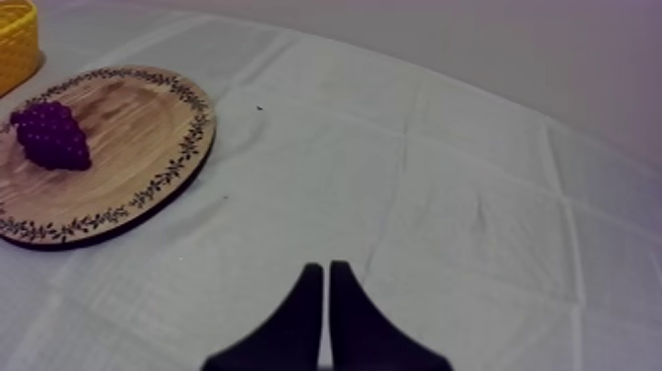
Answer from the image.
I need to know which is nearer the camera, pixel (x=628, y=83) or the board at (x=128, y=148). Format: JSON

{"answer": "board at (x=128, y=148)"}

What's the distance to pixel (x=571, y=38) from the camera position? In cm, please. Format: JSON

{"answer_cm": 50.4}

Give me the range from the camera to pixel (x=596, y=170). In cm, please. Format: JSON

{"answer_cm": 50.5}

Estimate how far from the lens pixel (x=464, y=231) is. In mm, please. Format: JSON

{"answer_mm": 362}

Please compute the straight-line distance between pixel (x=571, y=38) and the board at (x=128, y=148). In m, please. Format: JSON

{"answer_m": 0.637}

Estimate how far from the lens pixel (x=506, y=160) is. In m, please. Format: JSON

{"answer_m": 0.463}

